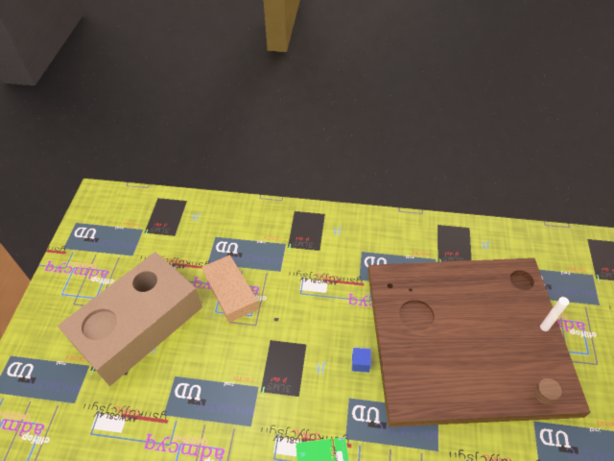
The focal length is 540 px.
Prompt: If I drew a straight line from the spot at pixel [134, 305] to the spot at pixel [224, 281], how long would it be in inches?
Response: 5

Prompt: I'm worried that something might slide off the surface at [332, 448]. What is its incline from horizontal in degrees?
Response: 0

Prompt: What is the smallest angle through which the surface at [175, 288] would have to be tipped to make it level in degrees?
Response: 0

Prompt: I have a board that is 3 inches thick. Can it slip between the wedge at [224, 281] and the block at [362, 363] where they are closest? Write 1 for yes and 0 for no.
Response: 1

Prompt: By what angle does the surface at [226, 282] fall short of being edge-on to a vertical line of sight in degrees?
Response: 77

